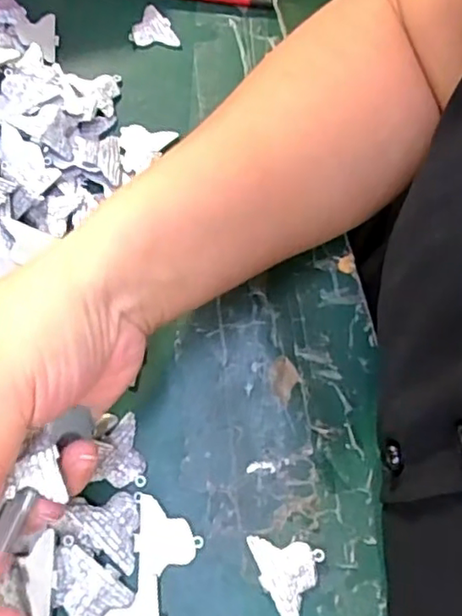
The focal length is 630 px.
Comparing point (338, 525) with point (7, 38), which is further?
point (7, 38)

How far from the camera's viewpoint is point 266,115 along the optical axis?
0.881ft

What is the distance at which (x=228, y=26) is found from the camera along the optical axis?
37.1cm

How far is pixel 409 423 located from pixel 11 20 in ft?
1.052

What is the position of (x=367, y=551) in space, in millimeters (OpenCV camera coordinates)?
(56, 100, 272)

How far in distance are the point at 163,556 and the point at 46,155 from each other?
20.1cm

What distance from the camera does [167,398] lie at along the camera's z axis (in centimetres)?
29.7

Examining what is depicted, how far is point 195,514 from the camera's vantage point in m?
0.277

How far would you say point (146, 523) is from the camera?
0.271 metres

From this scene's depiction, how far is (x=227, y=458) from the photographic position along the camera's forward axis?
11.23 inches

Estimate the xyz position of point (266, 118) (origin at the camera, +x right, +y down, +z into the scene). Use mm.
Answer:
(15, -83, 268)

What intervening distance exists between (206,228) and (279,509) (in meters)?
0.124

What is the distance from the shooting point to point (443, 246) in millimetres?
217

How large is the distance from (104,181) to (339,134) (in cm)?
12.8

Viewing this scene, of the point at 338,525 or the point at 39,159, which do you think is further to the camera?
the point at 39,159

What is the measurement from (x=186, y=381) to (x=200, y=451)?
0.033 metres

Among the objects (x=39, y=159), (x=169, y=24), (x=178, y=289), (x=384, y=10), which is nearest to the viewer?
(x=178, y=289)

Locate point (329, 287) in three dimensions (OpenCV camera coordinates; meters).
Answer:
(0.049, -0.011, 0.313)

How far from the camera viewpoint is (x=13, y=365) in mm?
205

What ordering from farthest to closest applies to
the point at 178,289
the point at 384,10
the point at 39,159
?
the point at 39,159, the point at 384,10, the point at 178,289

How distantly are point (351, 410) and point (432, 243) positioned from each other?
0.325ft

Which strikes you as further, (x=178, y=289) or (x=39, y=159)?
(x=39, y=159)

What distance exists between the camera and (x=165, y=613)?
0.863ft
